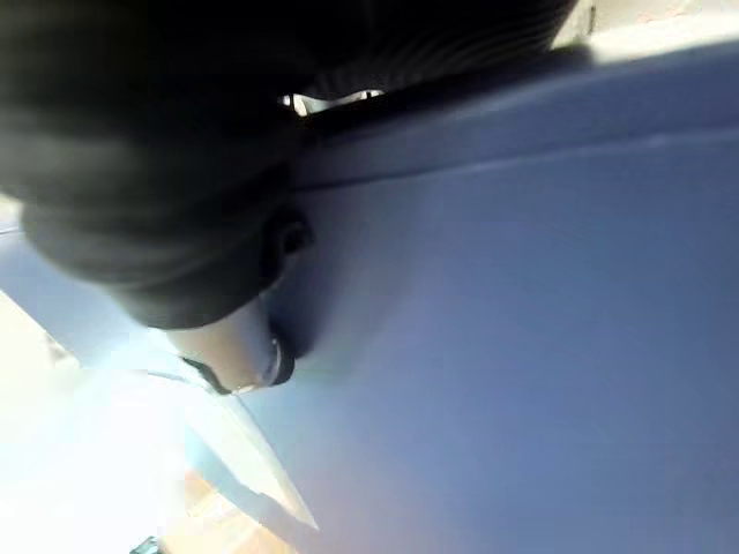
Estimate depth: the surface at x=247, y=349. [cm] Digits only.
8.9
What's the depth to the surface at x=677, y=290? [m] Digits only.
0.064
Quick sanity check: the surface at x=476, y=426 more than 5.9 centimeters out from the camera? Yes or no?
Yes
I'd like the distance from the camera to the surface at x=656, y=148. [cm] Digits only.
5.3
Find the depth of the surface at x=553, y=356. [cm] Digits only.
8.8
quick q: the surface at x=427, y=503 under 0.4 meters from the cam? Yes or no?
Yes
